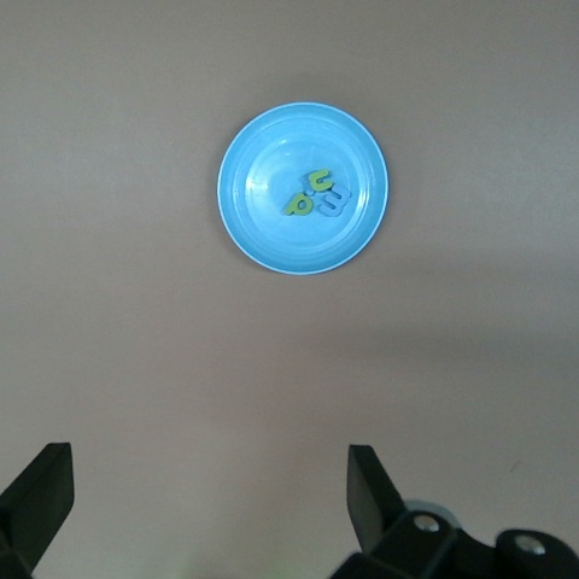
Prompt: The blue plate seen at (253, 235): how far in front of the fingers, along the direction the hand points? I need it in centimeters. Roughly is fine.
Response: 43 cm in the pointing direction.

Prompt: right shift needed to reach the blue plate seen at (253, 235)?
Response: yep

